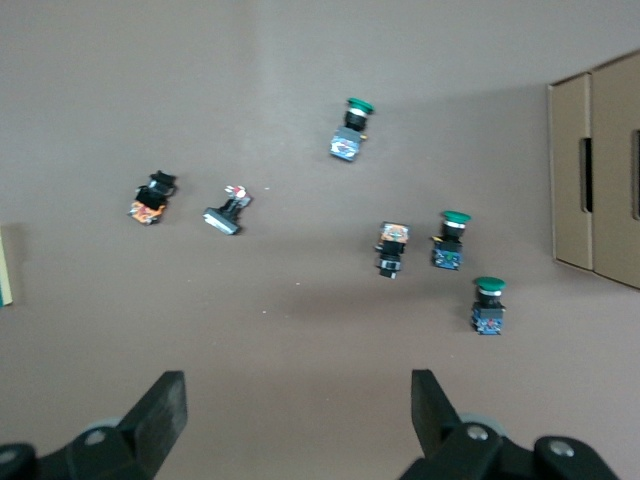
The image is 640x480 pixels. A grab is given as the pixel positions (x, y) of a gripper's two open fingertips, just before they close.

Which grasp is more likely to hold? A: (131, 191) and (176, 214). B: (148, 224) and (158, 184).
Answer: A

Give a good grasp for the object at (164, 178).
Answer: [[146, 225], [159, 165]]

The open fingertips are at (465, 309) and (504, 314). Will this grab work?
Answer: Yes

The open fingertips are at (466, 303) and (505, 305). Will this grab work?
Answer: Yes

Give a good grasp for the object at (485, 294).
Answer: [[459, 318], [509, 296]]

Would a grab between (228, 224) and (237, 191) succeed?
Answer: No

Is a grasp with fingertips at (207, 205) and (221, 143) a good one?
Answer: No

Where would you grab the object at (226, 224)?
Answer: [[217, 198], [247, 216]]

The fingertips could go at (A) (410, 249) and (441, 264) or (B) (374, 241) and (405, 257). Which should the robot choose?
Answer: B

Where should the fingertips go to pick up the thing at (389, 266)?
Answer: [[369, 244], [408, 252]]

